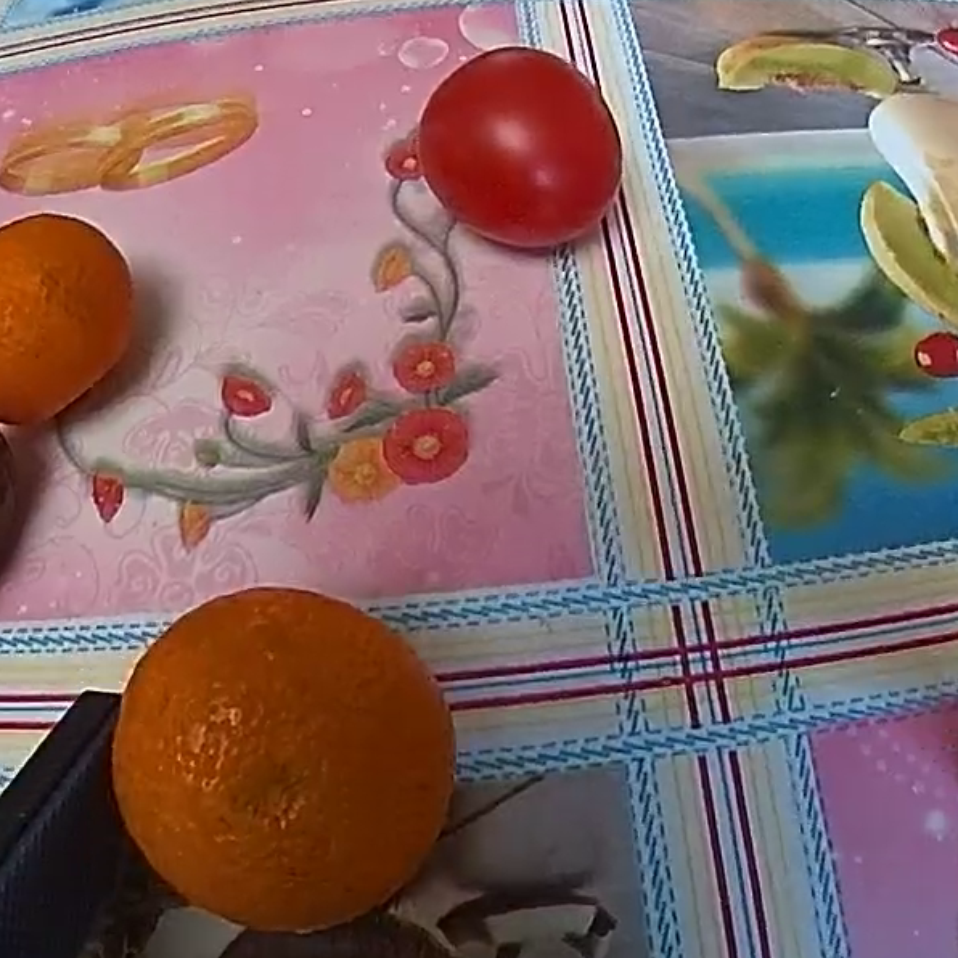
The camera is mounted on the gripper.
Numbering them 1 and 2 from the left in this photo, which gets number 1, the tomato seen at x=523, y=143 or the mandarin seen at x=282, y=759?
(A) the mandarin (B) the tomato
(A) the mandarin
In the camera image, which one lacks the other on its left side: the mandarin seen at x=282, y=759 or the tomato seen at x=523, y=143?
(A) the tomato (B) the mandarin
(B) the mandarin
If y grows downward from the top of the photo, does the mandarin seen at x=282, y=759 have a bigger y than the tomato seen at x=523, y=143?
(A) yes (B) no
(A) yes
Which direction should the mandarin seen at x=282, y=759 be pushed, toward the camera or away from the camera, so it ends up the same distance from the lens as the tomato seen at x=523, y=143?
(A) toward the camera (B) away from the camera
(B) away from the camera
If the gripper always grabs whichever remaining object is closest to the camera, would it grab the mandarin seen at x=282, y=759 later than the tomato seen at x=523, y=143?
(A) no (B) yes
(A) no
